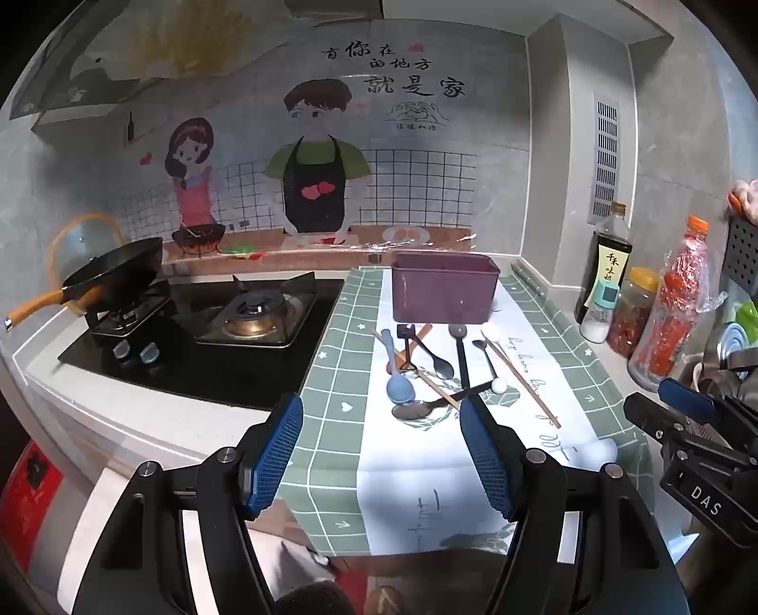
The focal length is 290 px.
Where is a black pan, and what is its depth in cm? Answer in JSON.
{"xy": [138, 270], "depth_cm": 49.4}
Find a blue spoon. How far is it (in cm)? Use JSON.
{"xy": [401, 391], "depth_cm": 36.9}
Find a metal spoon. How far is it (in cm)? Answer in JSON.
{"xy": [498, 385], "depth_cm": 36.3}
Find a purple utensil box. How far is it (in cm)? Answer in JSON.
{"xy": [435, 287], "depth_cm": 48.8}
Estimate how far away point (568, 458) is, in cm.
24.1
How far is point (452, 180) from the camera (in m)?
0.642
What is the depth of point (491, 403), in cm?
35.3
